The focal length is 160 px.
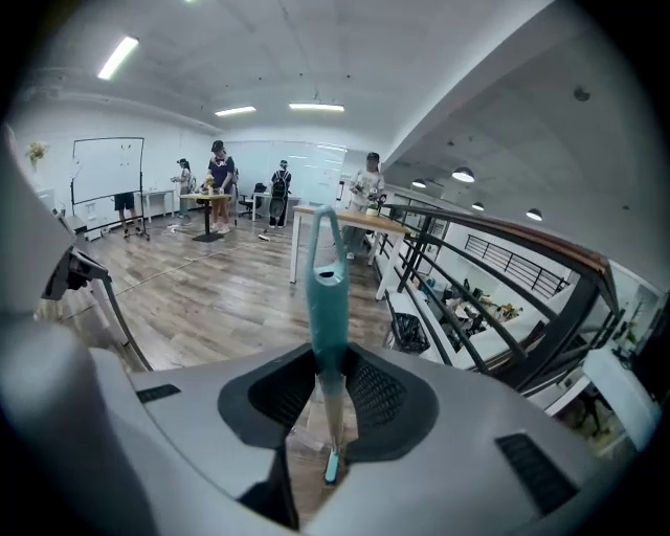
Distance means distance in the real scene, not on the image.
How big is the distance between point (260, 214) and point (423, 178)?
641.0cm

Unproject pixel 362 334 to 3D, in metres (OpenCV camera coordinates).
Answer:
(0.216, 0.518, 1.125)

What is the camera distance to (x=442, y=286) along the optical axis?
6894mm

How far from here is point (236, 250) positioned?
2033mm

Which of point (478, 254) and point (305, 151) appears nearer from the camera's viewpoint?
point (305, 151)

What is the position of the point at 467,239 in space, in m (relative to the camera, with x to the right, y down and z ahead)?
(6.816, -1.369, 6.611)

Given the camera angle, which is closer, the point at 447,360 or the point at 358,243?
the point at 447,360

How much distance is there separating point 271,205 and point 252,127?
3.141 meters

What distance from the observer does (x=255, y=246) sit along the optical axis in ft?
7.493

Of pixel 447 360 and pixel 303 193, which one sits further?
pixel 303 193

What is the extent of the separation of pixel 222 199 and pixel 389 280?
303.7cm

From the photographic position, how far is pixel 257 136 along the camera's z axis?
3.759 meters

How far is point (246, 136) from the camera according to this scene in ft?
12.323

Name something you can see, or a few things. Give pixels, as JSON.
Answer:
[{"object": "teal long-handled broom", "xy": [322, 277]}]

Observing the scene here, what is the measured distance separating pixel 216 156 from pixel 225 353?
9.619 feet

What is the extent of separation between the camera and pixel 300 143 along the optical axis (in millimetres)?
3823

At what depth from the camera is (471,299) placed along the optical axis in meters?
0.651

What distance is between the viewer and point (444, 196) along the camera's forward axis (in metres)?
5.182
